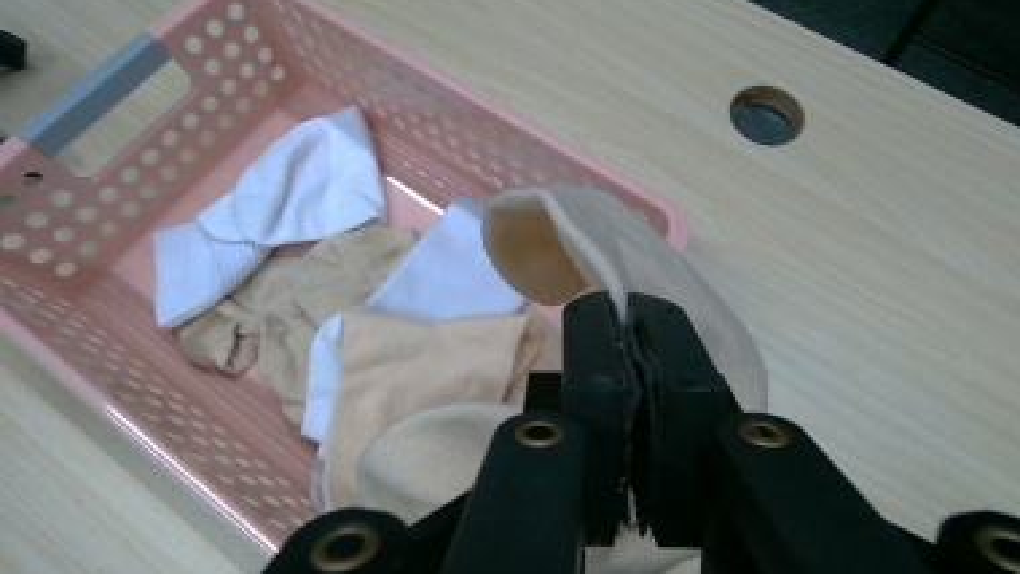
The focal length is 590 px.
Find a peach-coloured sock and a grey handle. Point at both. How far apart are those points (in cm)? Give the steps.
Peach-coloured sock: at (417, 374), depth: about 28.3 cm
Grey handle: at (100, 92), depth: about 29.1 cm
Gap across the image: about 21.4 cm
Depth gap = 29.1 - 28.3 = 0.8 cm
Total distance = sqrt(gap across the image^2 + depth gap^2) = sqrt(21.4^2 + 0.8^2) = 21.4 cm
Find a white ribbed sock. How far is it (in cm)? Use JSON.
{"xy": [267, 207], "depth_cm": 32.7}
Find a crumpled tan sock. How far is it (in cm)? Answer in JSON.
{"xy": [288, 307], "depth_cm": 32.1}
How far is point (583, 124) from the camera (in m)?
0.381
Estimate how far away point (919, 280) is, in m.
0.343
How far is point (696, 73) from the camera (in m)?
0.396
